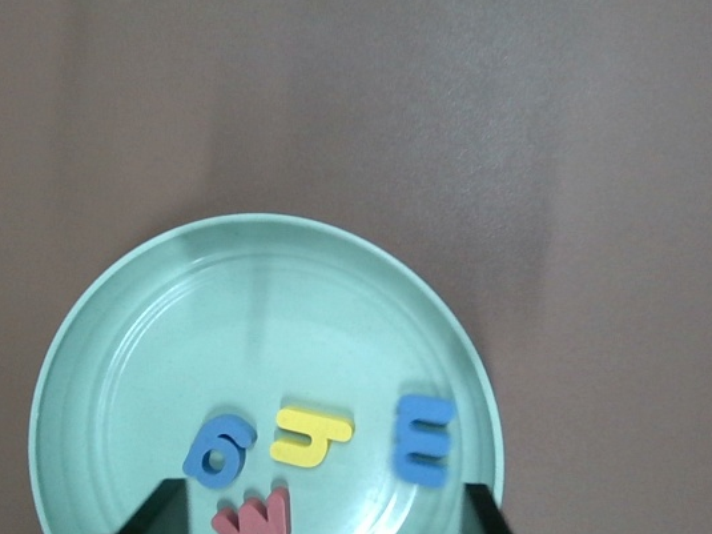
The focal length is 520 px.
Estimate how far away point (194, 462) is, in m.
0.230
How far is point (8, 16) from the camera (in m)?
0.247
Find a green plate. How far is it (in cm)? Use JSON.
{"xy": [245, 314], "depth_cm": 23.1}
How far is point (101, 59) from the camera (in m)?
0.242
